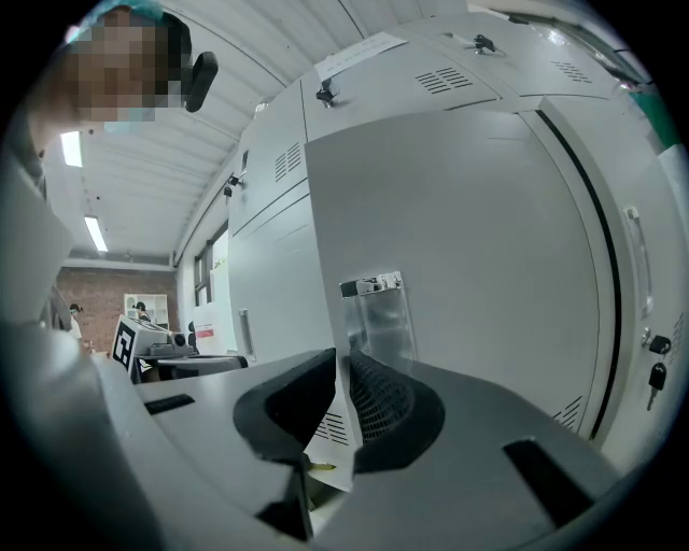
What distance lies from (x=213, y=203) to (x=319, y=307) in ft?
8.180

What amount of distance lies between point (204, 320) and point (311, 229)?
1.532m

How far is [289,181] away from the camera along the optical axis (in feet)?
0.828

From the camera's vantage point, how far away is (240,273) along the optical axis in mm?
317

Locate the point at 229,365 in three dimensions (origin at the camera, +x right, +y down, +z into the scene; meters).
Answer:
(-0.126, 0.102, 0.146)

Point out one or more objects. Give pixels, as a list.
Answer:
- clear label holder (376,307)

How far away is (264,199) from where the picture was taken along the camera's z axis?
288mm

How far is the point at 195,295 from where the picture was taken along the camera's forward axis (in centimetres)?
279.9

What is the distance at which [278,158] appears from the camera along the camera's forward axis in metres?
0.278

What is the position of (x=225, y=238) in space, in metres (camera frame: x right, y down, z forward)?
(-1.908, -0.573, 2.285)

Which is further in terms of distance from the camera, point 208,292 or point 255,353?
point 208,292

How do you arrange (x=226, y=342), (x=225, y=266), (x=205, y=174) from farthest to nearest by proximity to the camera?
1. (x=225, y=266)
2. (x=205, y=174)
3. (x=226, y=342)

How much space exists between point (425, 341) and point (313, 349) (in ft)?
0.475

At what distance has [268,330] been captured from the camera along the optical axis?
0.258 metres

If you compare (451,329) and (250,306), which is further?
(250,306)

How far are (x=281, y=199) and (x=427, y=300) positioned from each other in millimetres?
268

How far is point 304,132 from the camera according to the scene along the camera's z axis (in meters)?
0.246

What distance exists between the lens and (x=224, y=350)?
1.183 m
